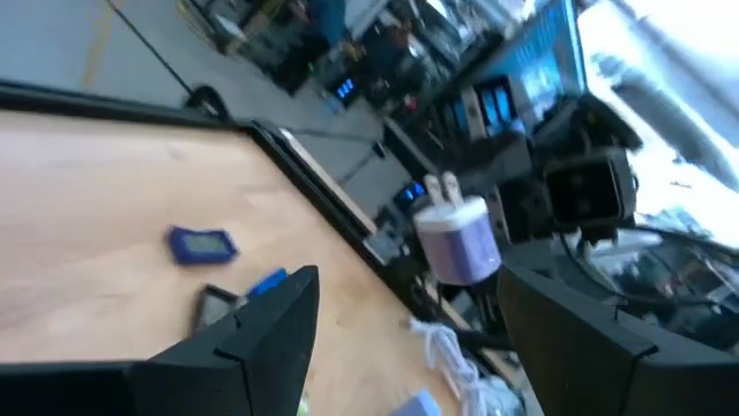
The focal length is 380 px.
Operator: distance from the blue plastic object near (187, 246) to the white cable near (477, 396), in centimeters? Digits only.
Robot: 41.7
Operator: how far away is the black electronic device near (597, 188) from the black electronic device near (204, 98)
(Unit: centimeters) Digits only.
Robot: 55.7
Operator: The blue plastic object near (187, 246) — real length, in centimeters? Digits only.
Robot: 6.1
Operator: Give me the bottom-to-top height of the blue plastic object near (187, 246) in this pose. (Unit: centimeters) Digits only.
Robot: 1.6
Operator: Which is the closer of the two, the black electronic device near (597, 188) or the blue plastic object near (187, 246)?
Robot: black electronic device
